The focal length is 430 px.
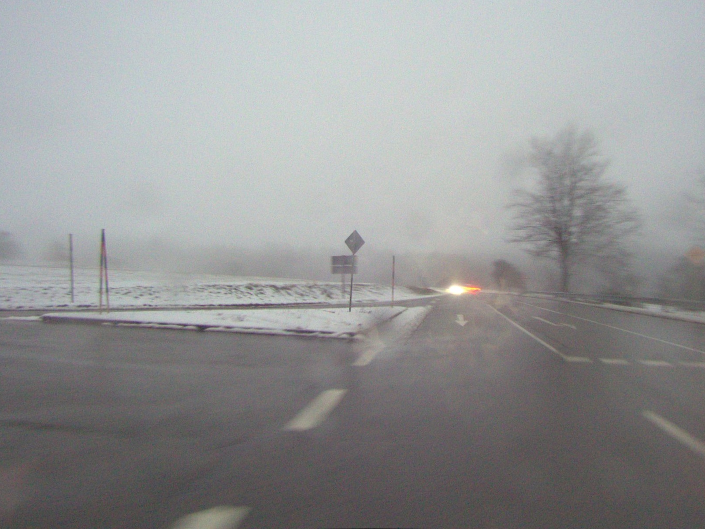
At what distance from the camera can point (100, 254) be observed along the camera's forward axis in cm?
1274

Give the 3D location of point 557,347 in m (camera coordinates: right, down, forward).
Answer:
(4.38, 1.69, 9.05)

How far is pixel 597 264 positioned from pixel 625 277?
55.4 feet

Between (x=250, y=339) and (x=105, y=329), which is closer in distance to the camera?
(x=250, y=339)

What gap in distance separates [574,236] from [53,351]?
40.3 metres

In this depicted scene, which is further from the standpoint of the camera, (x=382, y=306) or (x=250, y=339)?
(x=382, y=306)

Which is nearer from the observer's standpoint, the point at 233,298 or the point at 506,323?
the point at 506,323

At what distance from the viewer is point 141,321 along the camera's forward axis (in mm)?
11426

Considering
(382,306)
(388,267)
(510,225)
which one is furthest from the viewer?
(510,225)

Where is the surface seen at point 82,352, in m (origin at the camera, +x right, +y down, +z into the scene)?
(-4.75, 1.50, 7.89)

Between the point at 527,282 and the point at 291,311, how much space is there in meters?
51.1

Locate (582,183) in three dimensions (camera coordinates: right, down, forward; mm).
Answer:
(20817, -7053, 38202)

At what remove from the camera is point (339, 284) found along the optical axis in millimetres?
37915

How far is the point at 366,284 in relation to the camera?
144ft

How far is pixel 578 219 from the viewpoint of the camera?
117 ft

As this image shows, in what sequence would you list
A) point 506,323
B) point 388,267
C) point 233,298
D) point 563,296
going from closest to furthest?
point 506,323 → point 388,267 → point 233,298 → point 563,296

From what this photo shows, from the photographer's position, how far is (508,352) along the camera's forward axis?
8.21 meters

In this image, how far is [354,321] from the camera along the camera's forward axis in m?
11.5

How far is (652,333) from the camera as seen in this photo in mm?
11006

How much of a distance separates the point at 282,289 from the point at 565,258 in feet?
90.1

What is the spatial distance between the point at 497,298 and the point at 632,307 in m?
39.2

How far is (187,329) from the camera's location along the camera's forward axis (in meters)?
11.0

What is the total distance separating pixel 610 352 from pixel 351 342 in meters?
5.45
